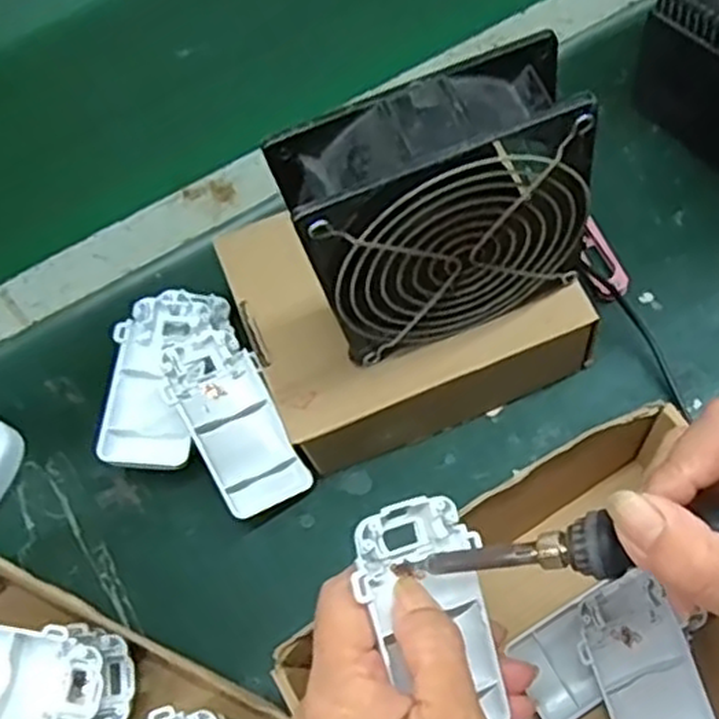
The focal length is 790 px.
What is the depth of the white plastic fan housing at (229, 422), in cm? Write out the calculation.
Endpoints: (191, 335), (277, 506)
Physical size: about 10.0 cm
Apparent size = sqrt((277 - 191)^2 + (506 - 335)^2) = 191 px
Distance from the camera = focal length * physical size / apparent size = 790 * 10.0 / 191 = 41.4 cm
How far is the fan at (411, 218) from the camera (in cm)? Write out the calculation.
Endpoints: (296, 235), (597, 109)
Physical size: about 14.0 cm
Apparent size = sqrt((597 - 296)^2 + (235 - 109)^2) = 326 px
Distance from the camera = focal length * physical size / apparent size = 790 * 14.0 / 326 = 33.9 cm
